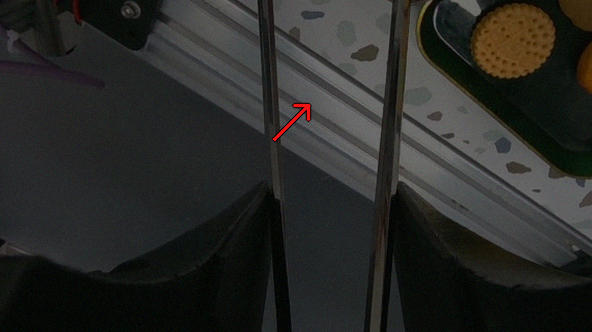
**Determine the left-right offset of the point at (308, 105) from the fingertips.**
left 0.8 inches

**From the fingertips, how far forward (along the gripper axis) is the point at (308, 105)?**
5.8 inches

